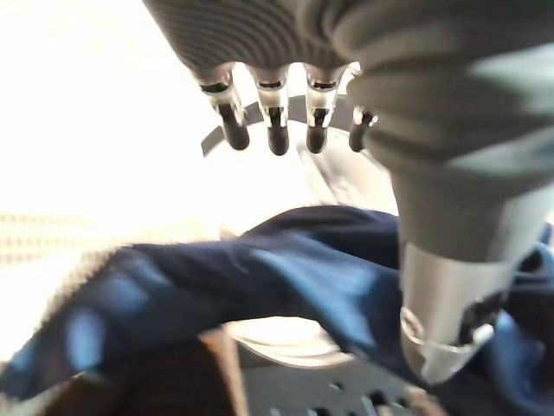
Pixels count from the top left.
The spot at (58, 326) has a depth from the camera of 157 millimetres.
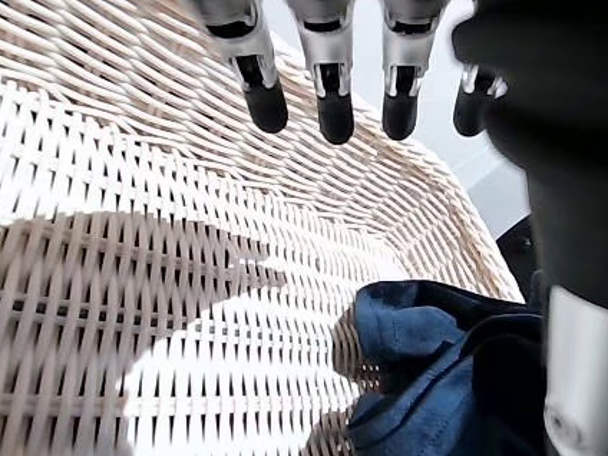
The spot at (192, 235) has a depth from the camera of 206 millimetres.
